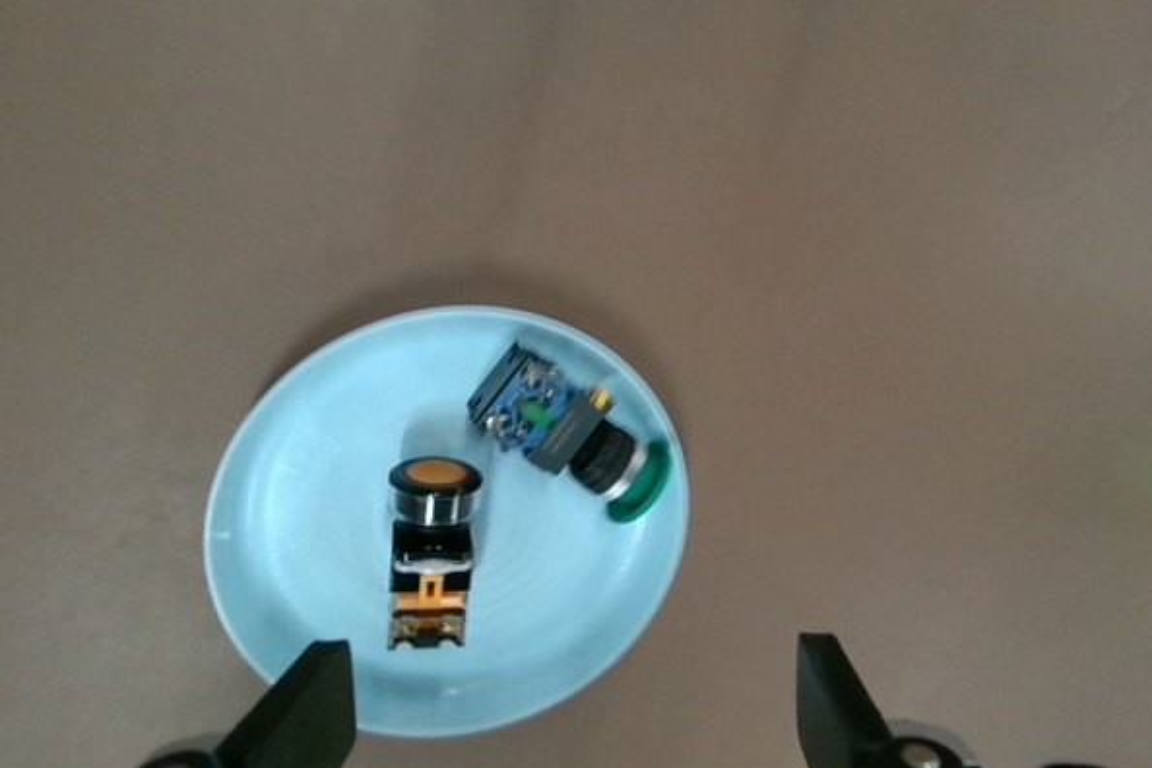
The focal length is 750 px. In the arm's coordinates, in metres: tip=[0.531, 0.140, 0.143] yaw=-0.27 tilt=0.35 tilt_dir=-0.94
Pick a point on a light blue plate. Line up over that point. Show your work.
Light blue plate: at (571, 582)
Going straight down, the gripper lands at: (504, 437)
Offset right in the picture ≈ 0.026 m
Offset up in the picture ≈ -0.083 m
Picture right, in the arm's axes = (cos(yaw), sin(yaw)) = (cos(-0.27), sin(-0.27)) = (0.964, -0.267)
Picture up, in the arm's axes = (-sin(yaw), cos(yaw)) = (0.267, 0.964)
Move = offset right × picture right + offset up × picture up = 0.026 × (0.964, -0.267) + (-0.083) × (0.267, 0.964) = (0.003, -0.087) m
New position = tip + move = (0.531, 0.140) + (0.003, -0.087) = (0.534, 0.053) m
Distance to move = √(0.003² + (-0.087)²) = 0.087 m
Lined up before the move (within 0.02 m)? 0.087 ≥ 0.02, so no
